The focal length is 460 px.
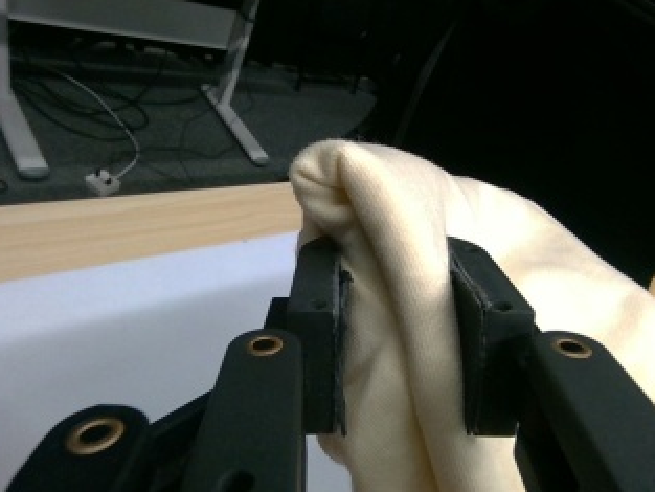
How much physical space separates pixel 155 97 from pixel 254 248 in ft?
5.073

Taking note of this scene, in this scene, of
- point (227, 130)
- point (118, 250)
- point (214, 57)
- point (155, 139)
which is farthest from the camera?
point (214, 57)

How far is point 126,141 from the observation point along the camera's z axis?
1.530 metres

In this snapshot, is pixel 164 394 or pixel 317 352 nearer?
pixel 317 352

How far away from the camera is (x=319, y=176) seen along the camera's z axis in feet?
0.319

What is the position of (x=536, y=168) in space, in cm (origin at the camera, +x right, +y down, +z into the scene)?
(61.2, -22.6, 129.3)

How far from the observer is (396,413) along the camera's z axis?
0.088 meters

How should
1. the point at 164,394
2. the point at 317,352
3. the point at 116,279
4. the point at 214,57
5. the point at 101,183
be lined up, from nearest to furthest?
the point at 317,352 < the point at 164,394 < the point at 116,279 < the point at 101,183 < the point at 214,57

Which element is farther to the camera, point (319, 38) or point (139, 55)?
point (319, 38)

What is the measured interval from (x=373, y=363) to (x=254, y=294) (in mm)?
333

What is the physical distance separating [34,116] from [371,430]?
5.533 feet

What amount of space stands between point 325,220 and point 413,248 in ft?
0.071

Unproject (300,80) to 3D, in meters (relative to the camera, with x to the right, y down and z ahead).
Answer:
(-0.139, -0.866, 2.384)

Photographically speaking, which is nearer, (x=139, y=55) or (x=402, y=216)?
(x=402, y=216)

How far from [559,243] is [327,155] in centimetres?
11.7

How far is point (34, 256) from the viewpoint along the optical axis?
376 millimetres

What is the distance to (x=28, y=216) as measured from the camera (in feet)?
1.317

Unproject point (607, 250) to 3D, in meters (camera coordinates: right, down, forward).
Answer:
(0.742, 0.011, 1.159)

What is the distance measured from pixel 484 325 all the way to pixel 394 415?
27 mm

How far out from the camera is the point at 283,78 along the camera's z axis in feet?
7.728

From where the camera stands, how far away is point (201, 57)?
2.106 m

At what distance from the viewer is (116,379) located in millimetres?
315

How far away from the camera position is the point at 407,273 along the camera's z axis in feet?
0.285
